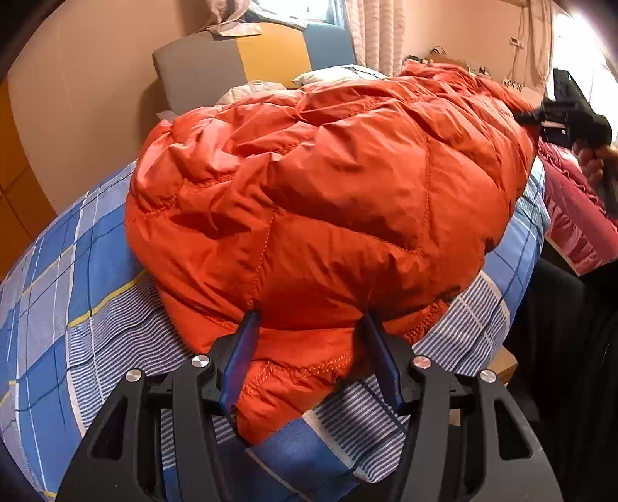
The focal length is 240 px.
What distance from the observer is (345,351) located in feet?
0.358

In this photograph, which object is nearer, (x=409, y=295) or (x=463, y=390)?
(x=463, y=390)

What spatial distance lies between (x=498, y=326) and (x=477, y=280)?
43 mm

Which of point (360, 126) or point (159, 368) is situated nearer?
point (360, 126)

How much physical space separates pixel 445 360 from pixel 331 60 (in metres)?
1.477

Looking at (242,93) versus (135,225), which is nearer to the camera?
(135,225)

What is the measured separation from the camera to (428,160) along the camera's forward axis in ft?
0.307

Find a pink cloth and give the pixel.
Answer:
(576, 216)

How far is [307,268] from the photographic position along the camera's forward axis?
0.323 ft

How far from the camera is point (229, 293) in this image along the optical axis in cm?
11.1

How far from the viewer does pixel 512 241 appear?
0.188 meters

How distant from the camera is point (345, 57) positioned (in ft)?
3.396

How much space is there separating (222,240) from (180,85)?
3.433 ft

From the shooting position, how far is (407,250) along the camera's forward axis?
0.094 m

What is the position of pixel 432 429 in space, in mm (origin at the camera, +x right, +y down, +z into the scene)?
(33, 46, 46)

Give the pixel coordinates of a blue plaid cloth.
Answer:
(77, 294)

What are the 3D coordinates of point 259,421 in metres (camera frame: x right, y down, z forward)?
(-0.024, 0.081, 0.098)

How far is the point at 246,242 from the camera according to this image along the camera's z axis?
4.12 inches

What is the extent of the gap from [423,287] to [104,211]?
1.296 ft
